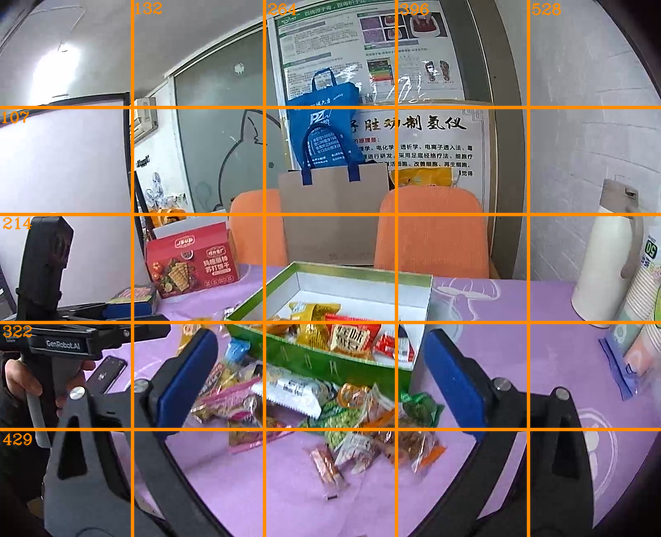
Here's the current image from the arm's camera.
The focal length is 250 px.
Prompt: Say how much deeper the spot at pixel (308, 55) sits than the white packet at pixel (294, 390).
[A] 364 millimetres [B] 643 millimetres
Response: B

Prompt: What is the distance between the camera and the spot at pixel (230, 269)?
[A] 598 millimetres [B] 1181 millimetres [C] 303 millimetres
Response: A

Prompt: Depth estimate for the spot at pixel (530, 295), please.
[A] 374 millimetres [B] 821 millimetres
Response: A

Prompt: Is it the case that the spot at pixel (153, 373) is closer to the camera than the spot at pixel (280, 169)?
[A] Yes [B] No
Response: A

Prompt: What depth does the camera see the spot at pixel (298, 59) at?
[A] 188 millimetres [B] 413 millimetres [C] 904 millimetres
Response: C

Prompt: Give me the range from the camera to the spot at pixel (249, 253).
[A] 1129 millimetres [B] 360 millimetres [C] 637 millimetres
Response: A

